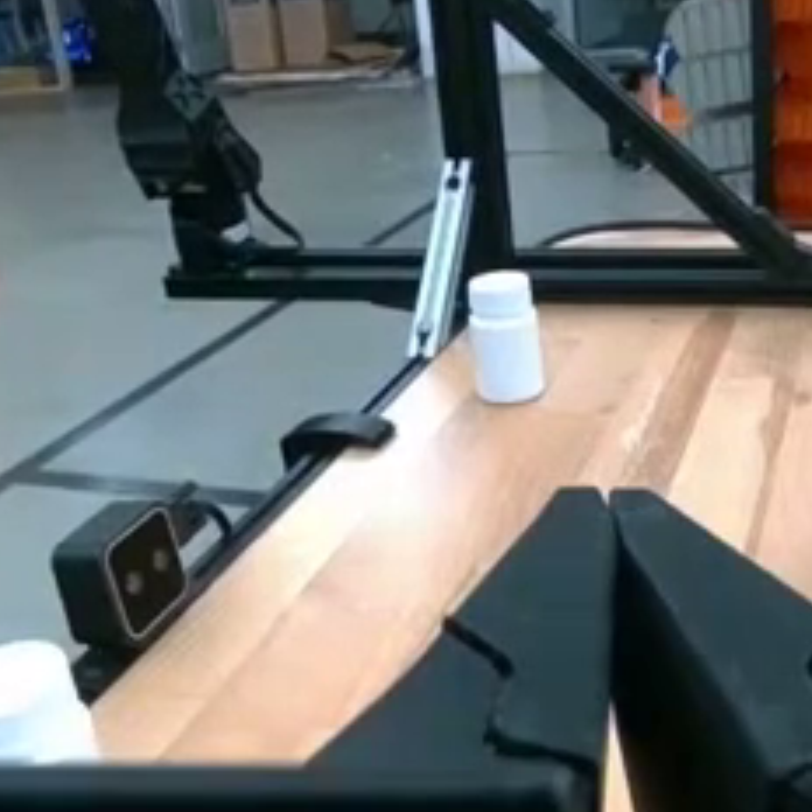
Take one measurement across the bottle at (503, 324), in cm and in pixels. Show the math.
True span ≈ 7.3 cm
Opposite edges: (498, 275), (512, 400)
Apparent span = √((512 − 498)² + (400 − 275)²) = 126 px
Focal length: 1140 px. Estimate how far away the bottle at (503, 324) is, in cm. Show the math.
Distance from the camera = focal length × true span / apparent span = 1140 × 7.3 / 126 = 66.0 cm
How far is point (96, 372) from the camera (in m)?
3.248
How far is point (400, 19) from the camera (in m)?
4.760
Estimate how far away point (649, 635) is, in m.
0.083
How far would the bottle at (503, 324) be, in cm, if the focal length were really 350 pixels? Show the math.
Distance from the camera = focal length × true span / apparent span = 350 × 7.3 / 126 = 20.3 cm
